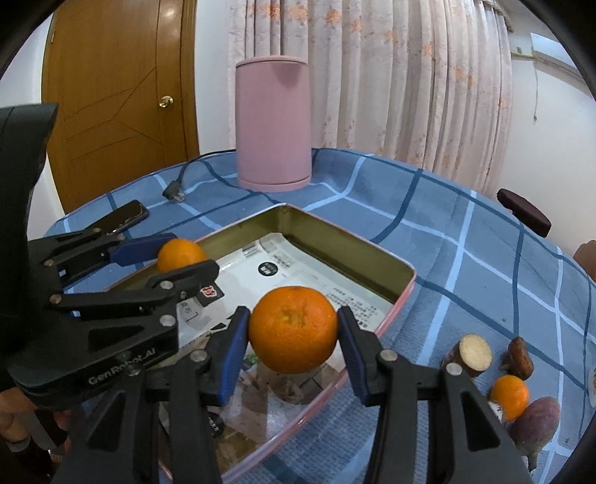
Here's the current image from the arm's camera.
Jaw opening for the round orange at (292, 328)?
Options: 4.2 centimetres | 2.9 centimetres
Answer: 4.2 centimetres
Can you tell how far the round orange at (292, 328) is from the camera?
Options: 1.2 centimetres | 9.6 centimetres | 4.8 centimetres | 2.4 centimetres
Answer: 9.6 centimetres
